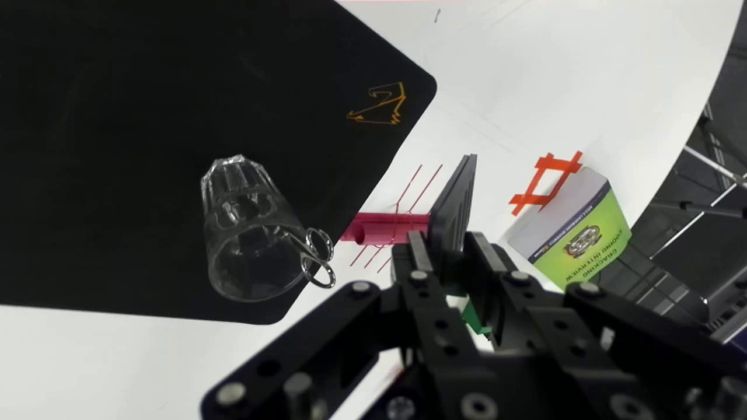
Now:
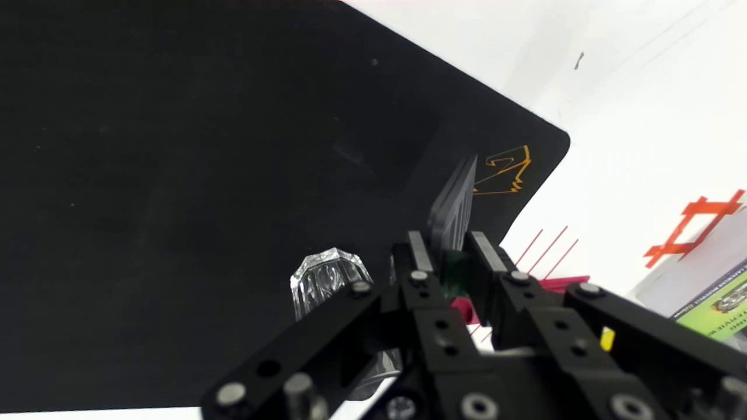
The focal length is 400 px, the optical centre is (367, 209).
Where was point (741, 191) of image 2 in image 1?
[579, 153]
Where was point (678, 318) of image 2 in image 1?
[539, 258]
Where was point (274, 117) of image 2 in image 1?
[187, 23]
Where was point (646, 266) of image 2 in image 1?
[513, 213]
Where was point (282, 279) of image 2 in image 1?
[193, 180]
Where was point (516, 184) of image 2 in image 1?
[395, 117]
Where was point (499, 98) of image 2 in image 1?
[375, 37]
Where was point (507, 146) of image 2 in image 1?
[385, 81]
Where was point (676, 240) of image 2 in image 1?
[533, 191]
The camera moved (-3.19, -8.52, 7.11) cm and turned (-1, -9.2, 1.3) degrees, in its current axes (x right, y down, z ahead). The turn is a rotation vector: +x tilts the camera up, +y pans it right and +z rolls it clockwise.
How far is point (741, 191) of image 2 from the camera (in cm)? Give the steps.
Match in image 1: (579, 153)
Lens distortion: small
With the camera's turn undone = (579, 153) rotated by (1, 9.2, -1.3) degrees = (669, 133)
Parallax in x = 669 - 741 = -72 px
Pixels from centre = 669 - 367 = 302 px
Depth = (focal length * move right - pixels from centre * move ahead) / parallax = (400 * (-3.19) - 302 * 7.11) / (-72) = (-1276 - 2147.22) / (-72) = -3423.22 / (-72) = 47.5 cm
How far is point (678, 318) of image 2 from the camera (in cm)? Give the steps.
Match in image 1: (539, 258)
Lens distortion: small
With the camera's turn undone = (539, 258) rotated by (1, 9.2, -1.3) degrees = (622, 250)
Parallax in y = 250 - 318 = -68 px
Pixels from centre = 250 - 209 = 41 px
Depth = (focal length * move down - pixels from centre * move ahead) / parallax = (400 * (-8.52) - 41 * 7.11) / (-68) = (-3408 - 291.51) / (-68) = -3699.51 / (-68) = 54.4 cm
